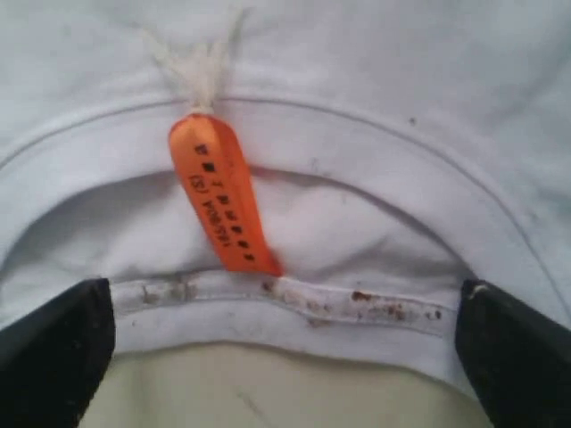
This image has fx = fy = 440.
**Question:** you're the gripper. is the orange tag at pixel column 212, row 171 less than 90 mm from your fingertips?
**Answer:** yes

